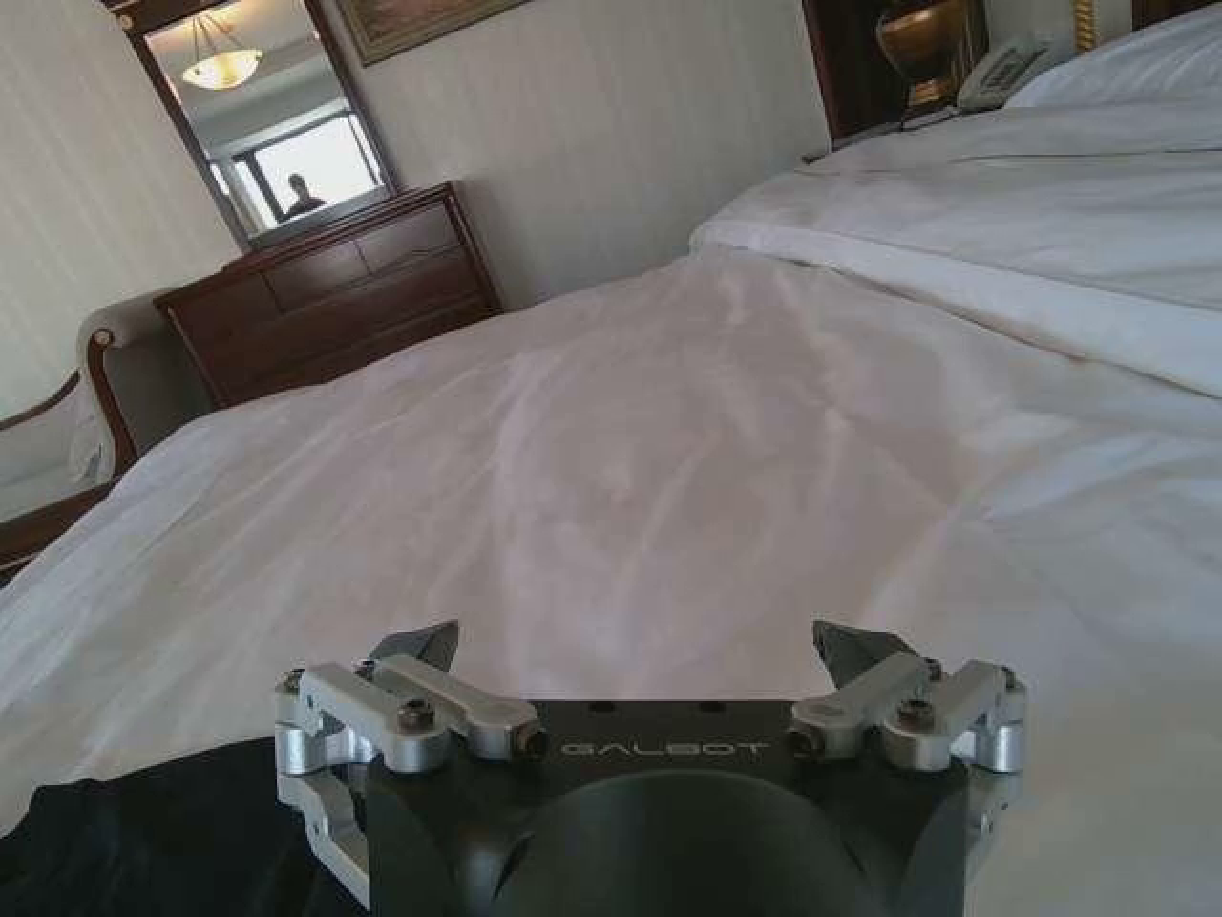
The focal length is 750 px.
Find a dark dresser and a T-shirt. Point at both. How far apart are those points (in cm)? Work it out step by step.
Dark dresser: at (333, 287), depth ≈ 273.2 cm
T-shirt: at (153, 841), depth ≈ 36.1 cm
Gap across the image ≈ 113.3 cm
Depth gap = 273.2 - 36.1 = 237.1 cm
Straight-line distance = √(gap across the image² + depth gap²) = √(113.3² + 237.1²) = 262.8 cm
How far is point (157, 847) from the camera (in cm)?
35.8
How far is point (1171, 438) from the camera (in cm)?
35.9
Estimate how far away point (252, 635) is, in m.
0.521
